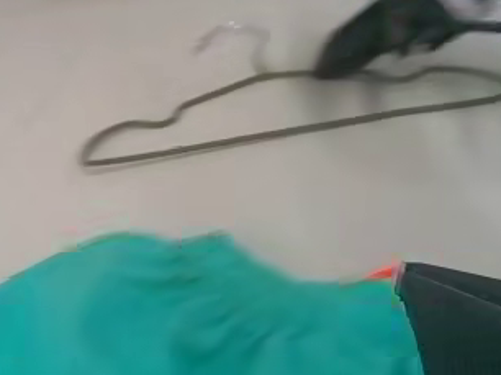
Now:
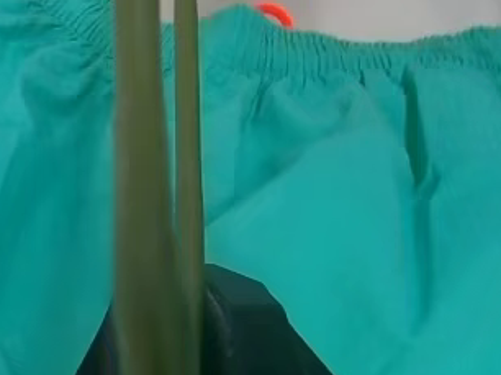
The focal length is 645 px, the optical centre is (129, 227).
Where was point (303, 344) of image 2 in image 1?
on the gripper
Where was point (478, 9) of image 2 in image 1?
out of view
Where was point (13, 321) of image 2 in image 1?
out of view
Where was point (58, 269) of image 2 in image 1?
out of view
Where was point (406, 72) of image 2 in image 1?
out of view
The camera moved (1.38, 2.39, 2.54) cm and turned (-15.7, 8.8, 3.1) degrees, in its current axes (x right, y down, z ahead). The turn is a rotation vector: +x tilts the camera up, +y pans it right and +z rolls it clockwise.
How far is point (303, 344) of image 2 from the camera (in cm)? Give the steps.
Match in image 1: it moves with the camera, so can't triangulate
Depth ~ 7.1 cm
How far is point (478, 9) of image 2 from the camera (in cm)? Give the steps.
Match in image 1: out of view, so can't triangulate
Depth ~ 27.5 cm
